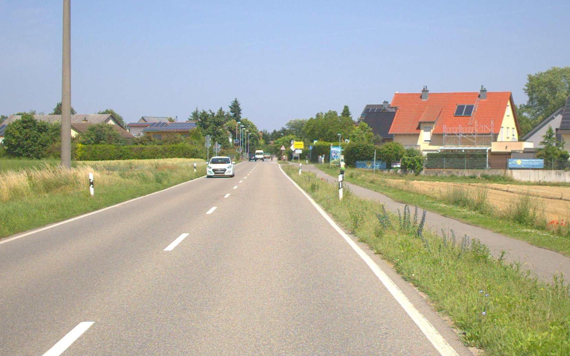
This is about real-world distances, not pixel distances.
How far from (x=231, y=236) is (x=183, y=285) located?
8338 millimetres

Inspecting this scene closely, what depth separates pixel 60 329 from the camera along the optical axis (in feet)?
33.6

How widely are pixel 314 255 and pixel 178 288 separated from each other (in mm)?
5145

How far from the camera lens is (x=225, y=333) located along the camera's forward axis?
1016 centimetres

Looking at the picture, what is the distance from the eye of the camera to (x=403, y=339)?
394 inches

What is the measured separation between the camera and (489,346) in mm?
9473

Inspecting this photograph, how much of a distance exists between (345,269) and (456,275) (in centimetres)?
208

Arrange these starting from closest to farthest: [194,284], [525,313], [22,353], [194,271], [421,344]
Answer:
1. [22,353]
2. [421,344]
3. [525,313]
4. [194,284]
5. [194,271]

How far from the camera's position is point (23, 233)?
22.6m

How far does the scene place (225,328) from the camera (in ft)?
33.9

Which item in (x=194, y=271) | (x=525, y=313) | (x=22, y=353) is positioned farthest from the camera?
(x=194, y=271)

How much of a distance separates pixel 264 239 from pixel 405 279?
258 inches

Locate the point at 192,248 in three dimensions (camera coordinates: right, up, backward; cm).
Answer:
(-148, -112, -1879)

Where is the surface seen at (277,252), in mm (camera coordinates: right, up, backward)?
(-118, -1166, -18461)

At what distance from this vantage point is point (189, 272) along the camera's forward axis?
15.2 m

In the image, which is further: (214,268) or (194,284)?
(214,268)

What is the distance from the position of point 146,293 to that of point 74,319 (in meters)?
1.93

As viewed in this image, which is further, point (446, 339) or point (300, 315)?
point (300, 315)

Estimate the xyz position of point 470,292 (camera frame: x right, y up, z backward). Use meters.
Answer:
(2.00, -1.22, -12.65)

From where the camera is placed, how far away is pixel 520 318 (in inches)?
422

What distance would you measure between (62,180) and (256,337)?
34803 millimetres

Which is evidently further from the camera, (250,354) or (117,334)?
(117,334)

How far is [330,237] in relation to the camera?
22.3 meters
